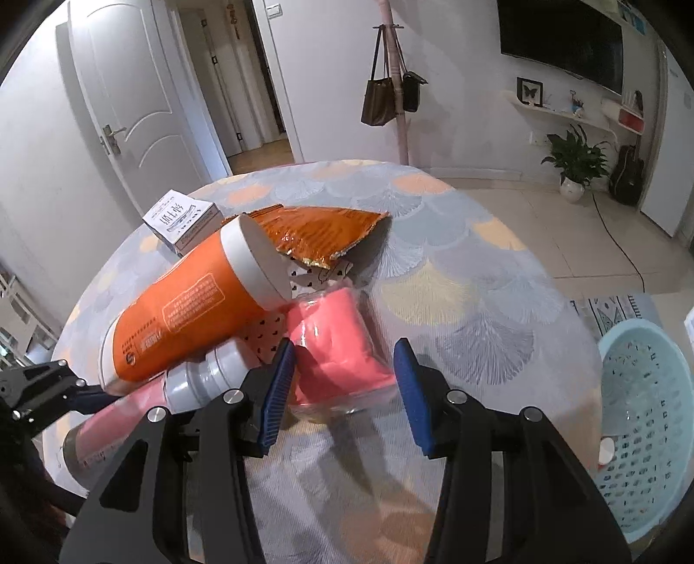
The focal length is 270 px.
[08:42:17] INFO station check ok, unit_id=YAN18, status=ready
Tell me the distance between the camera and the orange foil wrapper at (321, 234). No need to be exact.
0.17 m

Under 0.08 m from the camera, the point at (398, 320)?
nope

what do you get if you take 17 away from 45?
28

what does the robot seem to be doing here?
picking up an item from the table

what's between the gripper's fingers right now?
a pink plastic-wrapped packet

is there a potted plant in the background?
yes, on the floor

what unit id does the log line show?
YAN18

